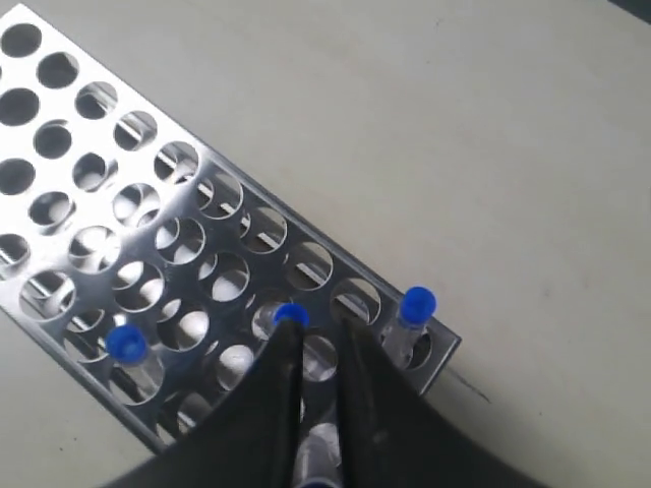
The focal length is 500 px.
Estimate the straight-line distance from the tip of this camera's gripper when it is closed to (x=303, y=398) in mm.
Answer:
89

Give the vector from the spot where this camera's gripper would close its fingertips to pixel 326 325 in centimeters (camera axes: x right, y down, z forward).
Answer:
(0.1, 1.1, 9.0)

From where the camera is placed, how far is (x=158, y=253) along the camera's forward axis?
0.724 feet

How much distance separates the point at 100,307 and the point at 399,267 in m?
0.172

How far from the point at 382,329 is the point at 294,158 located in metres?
0.159

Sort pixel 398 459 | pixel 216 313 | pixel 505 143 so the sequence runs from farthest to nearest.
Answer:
pixel 505 143 > pixel 216 313 > pixel 398 459

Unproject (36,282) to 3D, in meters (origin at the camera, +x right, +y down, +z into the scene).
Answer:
(-0.125, 0.026, 0.220)

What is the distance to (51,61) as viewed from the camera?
251mm

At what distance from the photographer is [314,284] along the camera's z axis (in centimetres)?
22.0

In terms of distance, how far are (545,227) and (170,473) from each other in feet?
1.005

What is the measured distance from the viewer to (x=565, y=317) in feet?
0.990

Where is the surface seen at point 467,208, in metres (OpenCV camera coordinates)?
(0.092, -0.009, 0.324)

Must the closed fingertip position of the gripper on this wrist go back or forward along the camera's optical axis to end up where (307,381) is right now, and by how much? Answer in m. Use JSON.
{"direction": "forward", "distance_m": 0.083}

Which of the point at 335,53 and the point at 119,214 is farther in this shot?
the point at 335,53

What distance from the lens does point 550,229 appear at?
320 mm

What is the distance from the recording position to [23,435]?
0.895 ft

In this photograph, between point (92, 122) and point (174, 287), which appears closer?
point (174, 287)

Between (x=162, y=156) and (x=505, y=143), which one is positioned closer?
(x=162, y=156)

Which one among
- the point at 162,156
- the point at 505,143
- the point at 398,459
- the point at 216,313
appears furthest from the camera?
the point at 505,143

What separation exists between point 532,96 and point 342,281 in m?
0.226

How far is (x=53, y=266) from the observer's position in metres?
0.217

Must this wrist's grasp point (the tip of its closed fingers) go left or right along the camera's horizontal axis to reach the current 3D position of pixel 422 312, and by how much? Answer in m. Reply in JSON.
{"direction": "right", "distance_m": 0.036}

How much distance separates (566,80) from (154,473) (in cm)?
37.8

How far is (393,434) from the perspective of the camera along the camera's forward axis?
0.236 ft

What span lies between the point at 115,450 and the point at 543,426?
23.4 cm

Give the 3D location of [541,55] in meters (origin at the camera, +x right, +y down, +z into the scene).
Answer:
(0.157, -0.122, 0.366)

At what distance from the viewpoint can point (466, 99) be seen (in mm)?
352
